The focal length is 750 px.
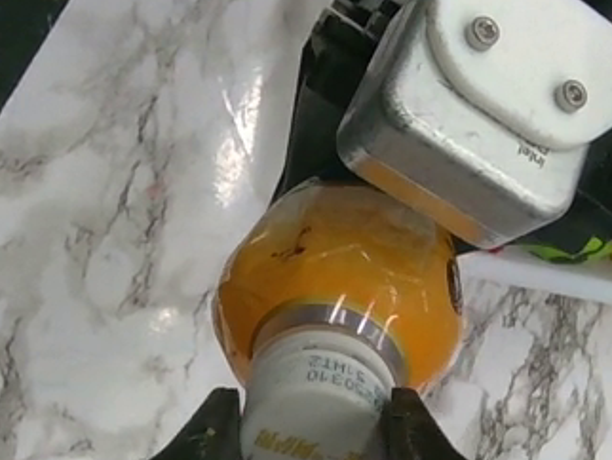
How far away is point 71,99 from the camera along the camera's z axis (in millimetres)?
442

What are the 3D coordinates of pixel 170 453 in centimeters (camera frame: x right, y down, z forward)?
(-2.0, 3.3, 10.7)

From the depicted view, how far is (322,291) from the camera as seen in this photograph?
159 millimetres

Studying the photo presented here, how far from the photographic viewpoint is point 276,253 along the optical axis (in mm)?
169

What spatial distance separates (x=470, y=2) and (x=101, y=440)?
36.1 cm

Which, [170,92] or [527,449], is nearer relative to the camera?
[170,92]

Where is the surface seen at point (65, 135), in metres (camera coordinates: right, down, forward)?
(-0.136, -0.052, 0.438)

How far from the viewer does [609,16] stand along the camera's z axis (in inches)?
8.02

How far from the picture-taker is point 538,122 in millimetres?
133

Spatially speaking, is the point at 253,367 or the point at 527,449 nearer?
the point at 253,367

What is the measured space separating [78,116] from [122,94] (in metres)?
0.029

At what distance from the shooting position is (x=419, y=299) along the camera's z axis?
0.541 ft

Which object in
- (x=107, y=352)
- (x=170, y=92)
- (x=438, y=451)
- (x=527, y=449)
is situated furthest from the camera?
(x=527, y=449)

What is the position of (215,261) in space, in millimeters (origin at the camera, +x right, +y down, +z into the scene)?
(-54, 20, 459)

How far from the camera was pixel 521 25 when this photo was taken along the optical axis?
135 millimetres

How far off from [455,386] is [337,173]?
0.329m

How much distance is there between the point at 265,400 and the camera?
0.438ft

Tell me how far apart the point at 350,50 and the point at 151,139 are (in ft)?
0.928

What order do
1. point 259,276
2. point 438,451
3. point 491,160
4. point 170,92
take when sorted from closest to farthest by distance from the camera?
1. point 438,451
2. point 491,160
3. point 259,276
4. point 170,92

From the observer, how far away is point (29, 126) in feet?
1.416

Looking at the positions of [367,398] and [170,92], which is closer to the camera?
[367,398]

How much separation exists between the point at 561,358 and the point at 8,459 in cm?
38.2
